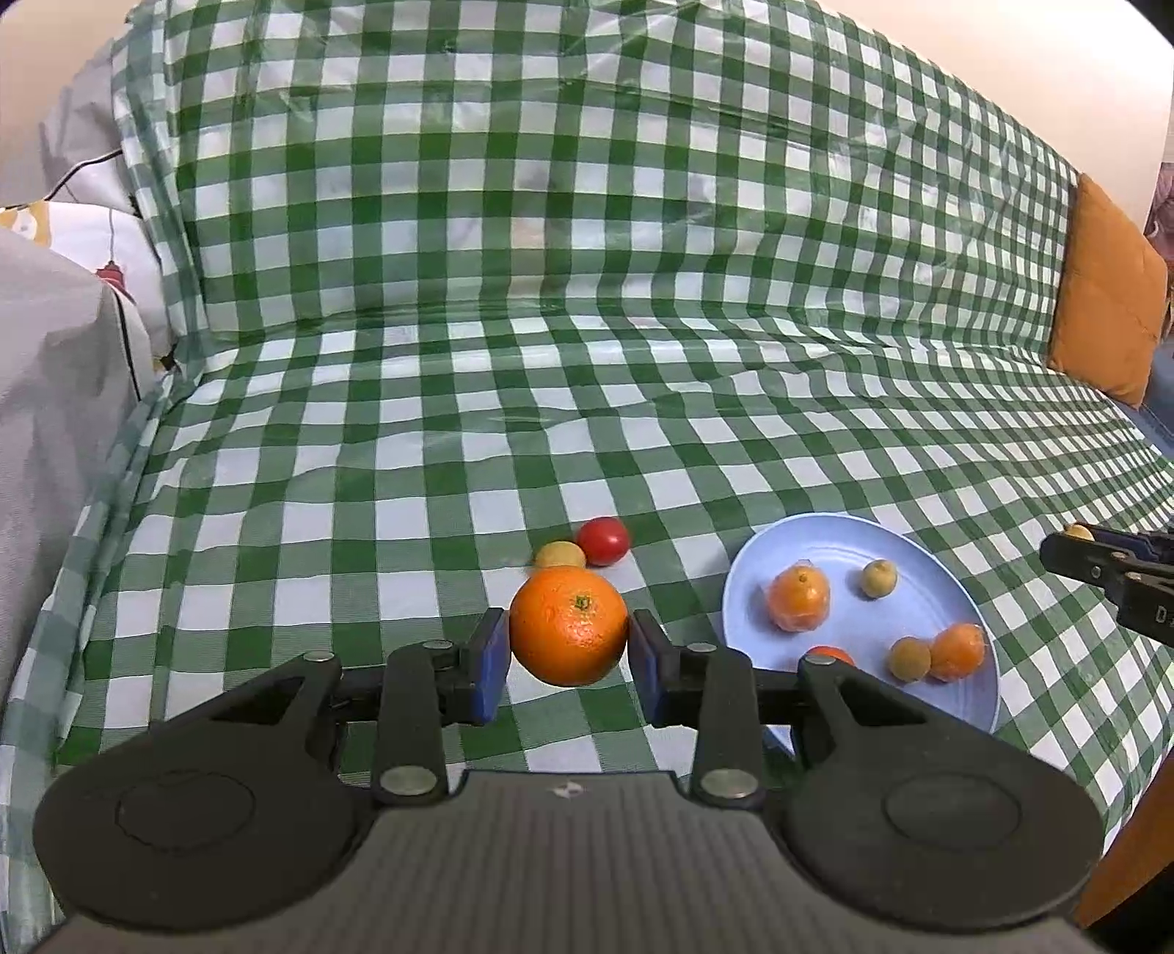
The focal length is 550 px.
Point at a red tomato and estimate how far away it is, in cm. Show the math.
Location: (605, 541)
Endpoints: (590, 520), (617, 560)
Apparent size = √((617 − 590)² + (560 − 520)²) = 48 px
Actual size ≈ 2.9 cm
Depth = focal length × actual size / apparent size = 550 × 2.9 / 48 = 33.2 cm
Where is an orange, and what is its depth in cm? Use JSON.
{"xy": [569, 617], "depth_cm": 14.5}
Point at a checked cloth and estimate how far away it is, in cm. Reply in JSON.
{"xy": [499, 276], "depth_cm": 50.6}
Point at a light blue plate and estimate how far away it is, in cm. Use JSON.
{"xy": [927, 601], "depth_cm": 32.1}
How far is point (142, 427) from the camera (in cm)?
33.5
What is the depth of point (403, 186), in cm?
42.9
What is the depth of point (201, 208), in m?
0.36
